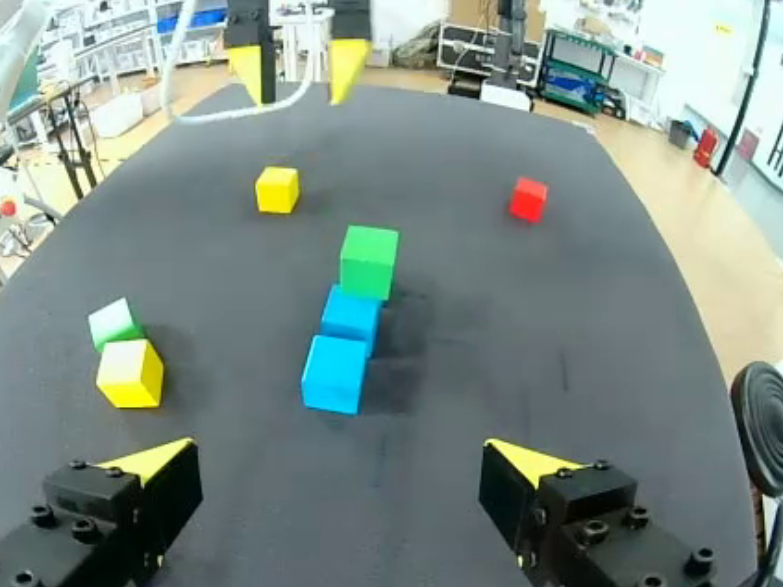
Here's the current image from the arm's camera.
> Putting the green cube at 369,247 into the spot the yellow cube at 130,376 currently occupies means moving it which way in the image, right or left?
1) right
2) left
2) left
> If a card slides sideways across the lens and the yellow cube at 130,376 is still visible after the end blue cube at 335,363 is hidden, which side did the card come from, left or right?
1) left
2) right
2) right
